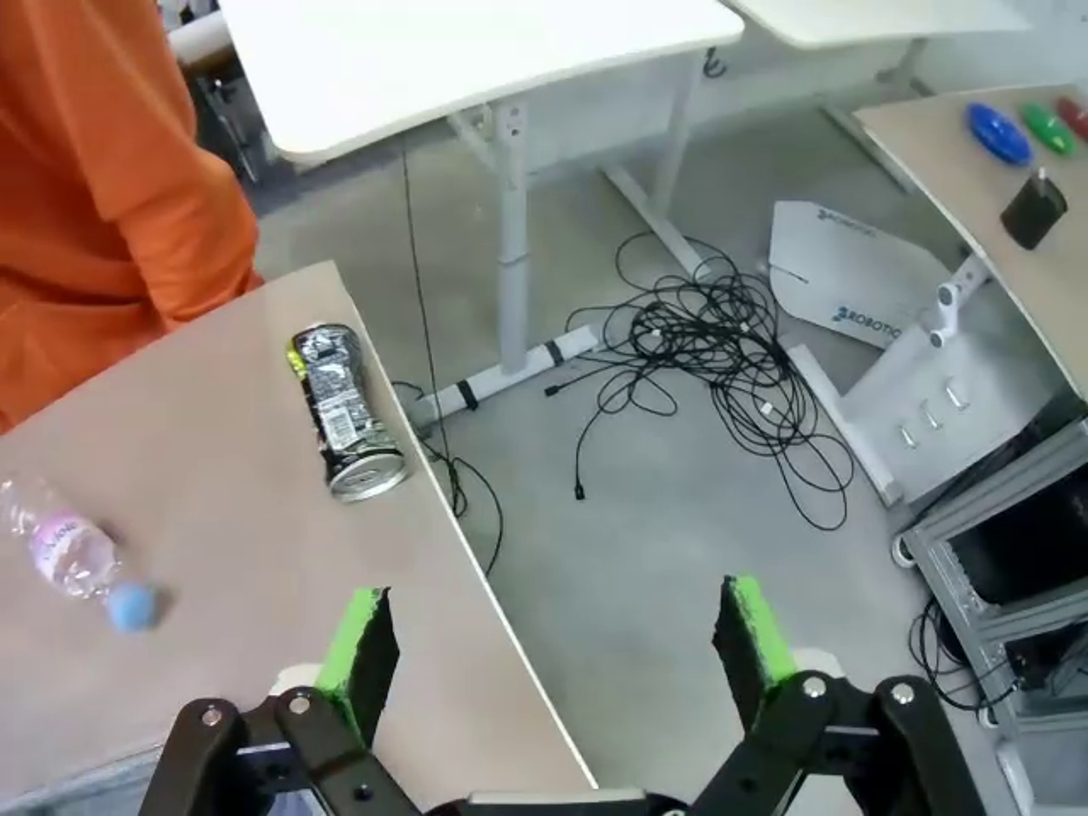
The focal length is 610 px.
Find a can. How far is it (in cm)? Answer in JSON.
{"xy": [364, 459], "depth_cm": 35.5}
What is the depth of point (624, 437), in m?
1.356
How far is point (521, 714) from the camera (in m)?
0.336
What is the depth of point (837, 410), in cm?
137.8
